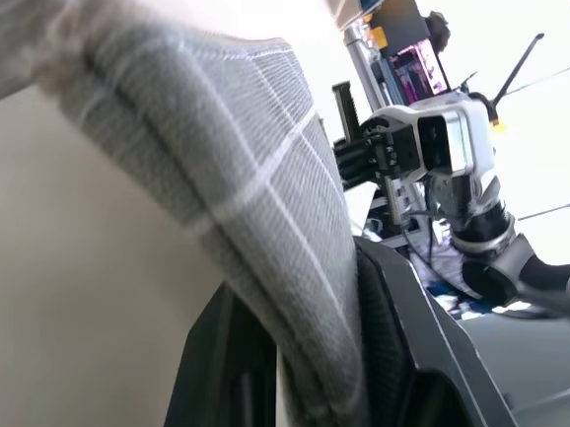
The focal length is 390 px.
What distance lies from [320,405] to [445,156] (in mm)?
248

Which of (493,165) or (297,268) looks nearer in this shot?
(297,268)

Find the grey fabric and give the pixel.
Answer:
(262,219)

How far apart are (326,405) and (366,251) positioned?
0.029 metres

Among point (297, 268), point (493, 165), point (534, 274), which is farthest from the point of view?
point (534, 274)

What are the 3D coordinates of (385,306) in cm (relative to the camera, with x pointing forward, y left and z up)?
(6.4, -1.6, -1.5)

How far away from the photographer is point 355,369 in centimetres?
6.2

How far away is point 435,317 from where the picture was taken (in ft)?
0.202

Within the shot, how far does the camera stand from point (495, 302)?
0.416 metres

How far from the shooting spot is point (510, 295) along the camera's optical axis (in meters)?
0.403

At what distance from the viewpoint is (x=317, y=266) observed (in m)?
0.061

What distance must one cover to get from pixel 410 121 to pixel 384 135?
0.071 feet

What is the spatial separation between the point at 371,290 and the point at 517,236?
1.388ft

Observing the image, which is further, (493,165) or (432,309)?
(493,165)

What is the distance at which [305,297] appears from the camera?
58 mm

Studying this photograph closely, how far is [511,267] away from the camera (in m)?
0.402

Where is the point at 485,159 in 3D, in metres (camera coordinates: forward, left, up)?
(0.280, -0.145, 0.039)

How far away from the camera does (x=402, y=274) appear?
69mm
